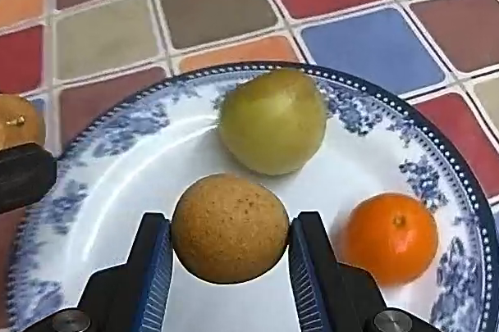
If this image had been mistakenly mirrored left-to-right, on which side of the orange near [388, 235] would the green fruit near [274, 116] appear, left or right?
Right
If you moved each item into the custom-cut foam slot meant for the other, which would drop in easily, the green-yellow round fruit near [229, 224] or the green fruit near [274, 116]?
The green-yellow round fruit
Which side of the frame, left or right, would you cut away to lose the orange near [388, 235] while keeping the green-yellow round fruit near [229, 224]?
Right
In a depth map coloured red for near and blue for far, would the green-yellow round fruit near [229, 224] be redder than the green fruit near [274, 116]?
Yes
